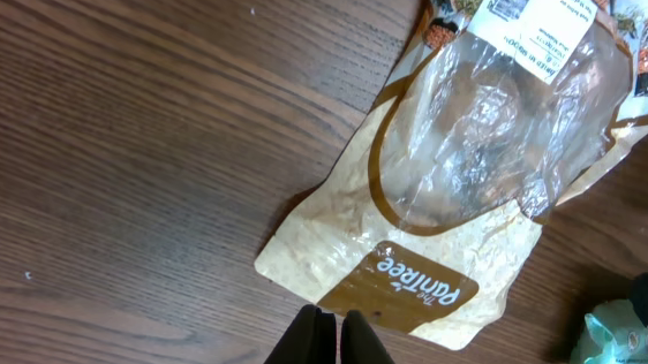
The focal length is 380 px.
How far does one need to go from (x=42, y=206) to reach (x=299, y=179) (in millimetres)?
137

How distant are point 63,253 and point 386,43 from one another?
0.21 meters

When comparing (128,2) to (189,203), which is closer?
(128,2)

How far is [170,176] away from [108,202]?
0.04 m

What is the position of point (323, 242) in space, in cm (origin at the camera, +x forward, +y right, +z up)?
(19.6, 0.0, -3.2)

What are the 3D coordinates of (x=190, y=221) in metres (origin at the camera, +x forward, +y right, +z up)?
(0.209, -0.074, -0.022)

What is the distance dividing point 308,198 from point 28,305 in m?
0.17

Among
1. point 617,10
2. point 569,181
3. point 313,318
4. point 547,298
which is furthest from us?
point 547,298

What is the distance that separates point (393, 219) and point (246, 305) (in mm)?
109

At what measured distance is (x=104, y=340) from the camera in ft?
0.74

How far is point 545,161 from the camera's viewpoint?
18.6 cm

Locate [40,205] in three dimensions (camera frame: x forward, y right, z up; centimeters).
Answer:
(19.9, -15.0, -1.3)

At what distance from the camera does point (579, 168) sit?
0.20 meters

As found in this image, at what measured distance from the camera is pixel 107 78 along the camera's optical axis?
0.18 m

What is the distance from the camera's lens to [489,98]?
171 millimetres

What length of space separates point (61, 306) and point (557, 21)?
0.30 meters

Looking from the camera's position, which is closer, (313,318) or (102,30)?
(313,318)

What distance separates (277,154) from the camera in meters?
0.20

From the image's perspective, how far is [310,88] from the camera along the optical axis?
0.635ft

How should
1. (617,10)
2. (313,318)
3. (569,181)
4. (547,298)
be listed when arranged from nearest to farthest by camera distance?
1. (313,318)
2. (617,10)
3. (569,181)
4. (547,298)

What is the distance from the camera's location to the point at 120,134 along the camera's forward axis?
0.19m

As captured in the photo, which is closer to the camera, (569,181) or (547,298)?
(569,181)

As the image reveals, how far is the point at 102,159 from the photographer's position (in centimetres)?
19.5
